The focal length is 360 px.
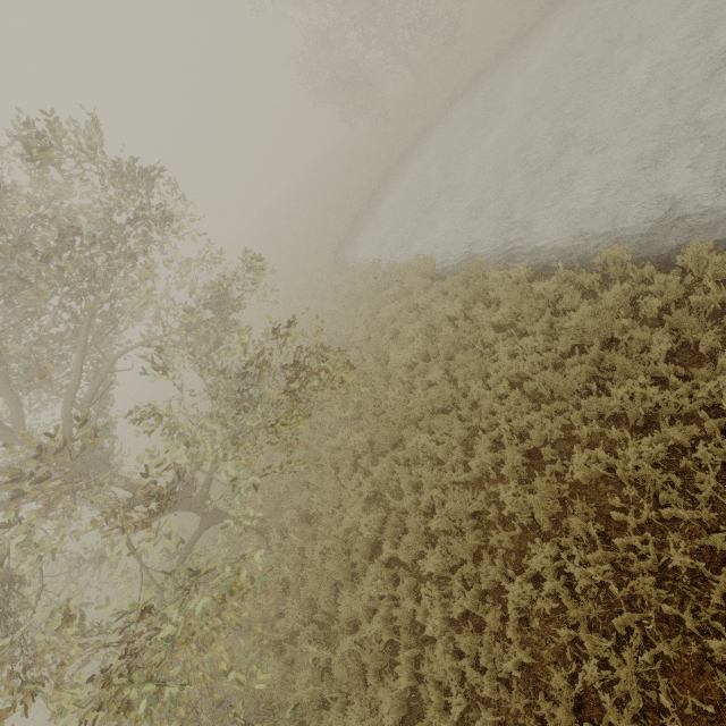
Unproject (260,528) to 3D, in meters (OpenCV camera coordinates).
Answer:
(-2.82, 4.54, 9.98)

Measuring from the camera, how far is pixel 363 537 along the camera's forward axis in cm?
782

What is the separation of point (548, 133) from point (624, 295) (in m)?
9.55

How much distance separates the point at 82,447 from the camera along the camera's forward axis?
5.27 metres

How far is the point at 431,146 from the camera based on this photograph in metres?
19.5

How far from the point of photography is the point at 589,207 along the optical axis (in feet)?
31.1

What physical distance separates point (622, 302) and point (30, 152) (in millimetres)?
9678

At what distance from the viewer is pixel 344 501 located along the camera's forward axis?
8766 mm

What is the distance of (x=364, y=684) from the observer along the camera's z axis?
6.36 meters

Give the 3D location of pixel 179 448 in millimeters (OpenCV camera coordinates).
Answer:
(-2829, 1323, 5605)

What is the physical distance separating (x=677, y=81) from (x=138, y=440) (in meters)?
30.1

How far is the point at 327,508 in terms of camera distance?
9203 millimetres

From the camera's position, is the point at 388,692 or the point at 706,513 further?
the point at 388,692

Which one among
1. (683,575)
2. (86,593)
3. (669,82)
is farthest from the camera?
(86,593)

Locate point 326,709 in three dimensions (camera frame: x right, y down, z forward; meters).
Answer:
(-0.67, 6.33, 6.63)

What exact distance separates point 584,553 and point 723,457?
7.32 ft

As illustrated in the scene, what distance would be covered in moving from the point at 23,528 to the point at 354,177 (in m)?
25.7

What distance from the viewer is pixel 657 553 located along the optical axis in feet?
15.8

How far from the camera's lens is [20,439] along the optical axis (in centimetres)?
699

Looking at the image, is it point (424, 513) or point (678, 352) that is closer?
point (678, 352)

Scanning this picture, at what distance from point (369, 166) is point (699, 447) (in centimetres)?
2395

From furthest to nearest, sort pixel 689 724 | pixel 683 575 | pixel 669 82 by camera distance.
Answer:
pixel 669 82, pixel 683 575, pixel 689 724

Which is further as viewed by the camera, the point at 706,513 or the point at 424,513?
the point at 424,513
